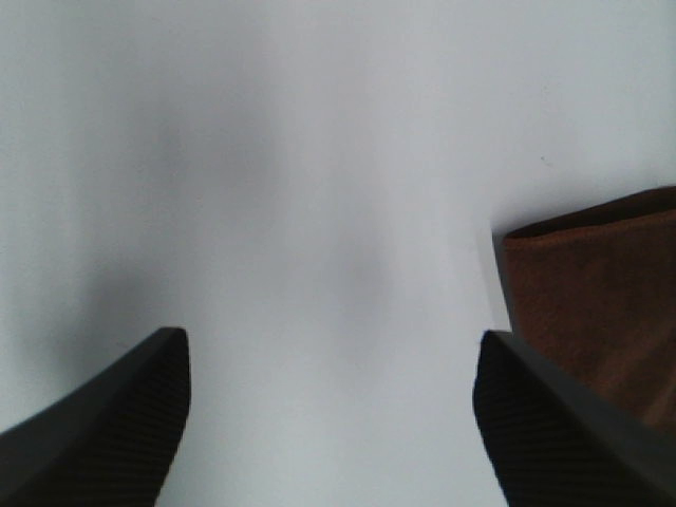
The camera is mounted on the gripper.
Pixel (518, 221) appears at a camera distance of 27.1cm.
The vector from pixel (575, 101) to pixel (518, 221) has a length of 7.7cm.
Pixel (137, 425) sits 9.1cm from the camera.
The range from the camera to pixel (575, 101) is 28.7cm.
Looking through the camera, pixel (207, 91) is about 22.1cm away.
From where the picture was taken, pixel (15, 221) is about 19.5cm away.
Of pixel (229, 308) and pixel (567, 230), the lower depth value goes to pixel (229, 308).
